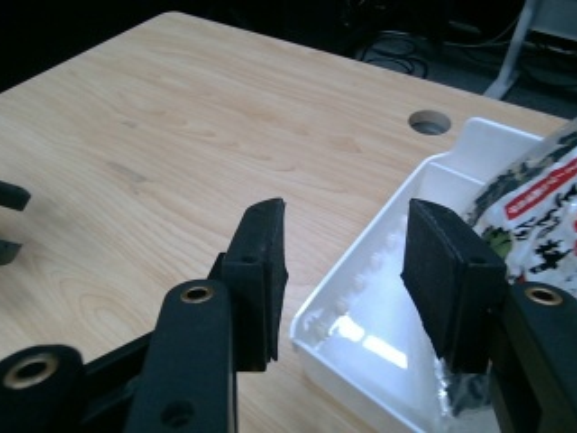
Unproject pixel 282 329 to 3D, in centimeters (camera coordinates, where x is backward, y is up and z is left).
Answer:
(-30.4, -8.7, 0.4)

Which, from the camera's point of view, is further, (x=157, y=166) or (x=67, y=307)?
(x=157, y=166)

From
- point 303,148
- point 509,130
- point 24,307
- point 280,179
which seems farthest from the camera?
point 303,148

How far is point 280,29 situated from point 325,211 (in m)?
1.403

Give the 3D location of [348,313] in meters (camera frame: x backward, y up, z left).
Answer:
(-0.304, -0.075, -0.048)

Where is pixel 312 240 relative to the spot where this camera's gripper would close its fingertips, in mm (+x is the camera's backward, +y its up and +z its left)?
(-244, -16, -7)

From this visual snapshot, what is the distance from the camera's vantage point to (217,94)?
1.727 ft

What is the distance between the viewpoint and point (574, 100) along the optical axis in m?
1.418

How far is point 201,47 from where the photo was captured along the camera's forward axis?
24.34 inches

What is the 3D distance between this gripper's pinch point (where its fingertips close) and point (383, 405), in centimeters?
13.9

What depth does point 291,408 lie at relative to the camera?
26.6cm

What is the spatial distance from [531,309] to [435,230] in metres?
0.026

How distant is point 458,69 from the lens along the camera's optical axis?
1.610m

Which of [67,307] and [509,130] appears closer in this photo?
[509,130]

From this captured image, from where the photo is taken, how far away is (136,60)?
608 millimetres

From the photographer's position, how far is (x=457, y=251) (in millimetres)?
75

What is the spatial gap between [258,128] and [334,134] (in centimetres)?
9.1

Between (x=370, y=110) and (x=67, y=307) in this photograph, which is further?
(x=370, y=110)

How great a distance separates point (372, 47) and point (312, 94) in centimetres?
145.0

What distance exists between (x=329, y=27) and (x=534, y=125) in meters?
1.387

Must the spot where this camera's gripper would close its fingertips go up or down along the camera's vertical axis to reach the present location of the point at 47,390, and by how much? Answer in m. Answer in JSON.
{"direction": "down", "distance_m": 0.017}

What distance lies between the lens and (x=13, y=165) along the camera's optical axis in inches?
18.43

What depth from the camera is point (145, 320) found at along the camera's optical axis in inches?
12.59

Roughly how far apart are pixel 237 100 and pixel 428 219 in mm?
461

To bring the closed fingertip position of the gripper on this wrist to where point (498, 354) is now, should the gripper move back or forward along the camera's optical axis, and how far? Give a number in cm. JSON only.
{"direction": "back", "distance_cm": 4.1}

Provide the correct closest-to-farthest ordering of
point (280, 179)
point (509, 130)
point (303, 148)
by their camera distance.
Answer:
point (509, 130), point (280, 179), point (303, 148)

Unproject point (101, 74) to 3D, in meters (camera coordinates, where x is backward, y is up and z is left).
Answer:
(-0.587, 0.207, 0.272)
